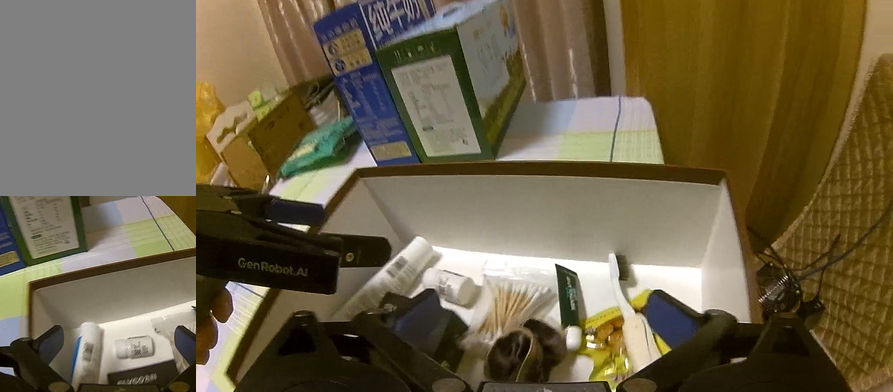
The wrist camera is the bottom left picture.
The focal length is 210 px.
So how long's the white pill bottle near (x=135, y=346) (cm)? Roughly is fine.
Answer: 5 cm
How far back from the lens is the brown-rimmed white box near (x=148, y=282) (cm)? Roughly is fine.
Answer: 25 cm
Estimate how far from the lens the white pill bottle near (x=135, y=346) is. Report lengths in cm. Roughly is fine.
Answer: 25 cm
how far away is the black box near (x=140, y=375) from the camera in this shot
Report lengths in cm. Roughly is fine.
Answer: 21 cm
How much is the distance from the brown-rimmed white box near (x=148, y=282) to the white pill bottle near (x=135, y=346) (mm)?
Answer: 84 mm
